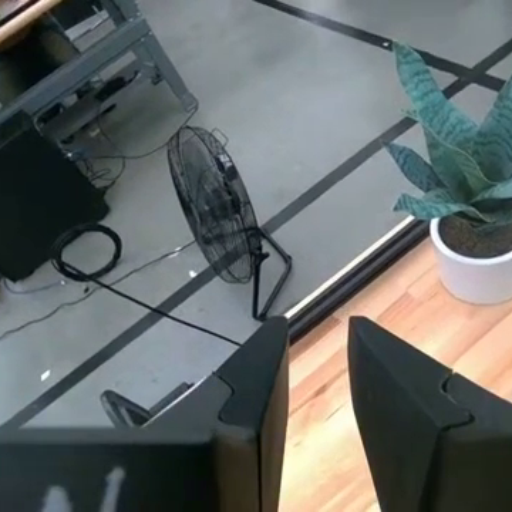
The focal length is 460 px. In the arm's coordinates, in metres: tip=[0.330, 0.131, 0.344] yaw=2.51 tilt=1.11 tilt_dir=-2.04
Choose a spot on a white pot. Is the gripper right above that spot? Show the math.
White pot: at (484, 279)
Going straight down, the gripper lands: below the picture
Error right in the picture: about 0.100 m
Error up in the picture: about 0.218 m
Picture right, in the arm's axes = (cos(yaw), sin(yaw)) = (cos(2.51), sin(2.51)) = (-0.807, 0.590)
Picture up, in the arm's axes = (-sin(yaw), cos(yaw)) = (-0.590, -0.807)
Move = error right * picture right + error up * picture up = 0.100 * (-0.807, 0.590) + 0.218 * (-0.590, -0.807) = (-0.209, -0.117) m
Target = tip + move = (0.330, 0.131) + (-0.209, -0.117) = (0.121, 0.014) m
Distance to move = sqrt((-0.209)^2 + (-0.117)^2) = 0.240 m
Lined up (within 0.02 m)? 0.240 >= 0.02, so no
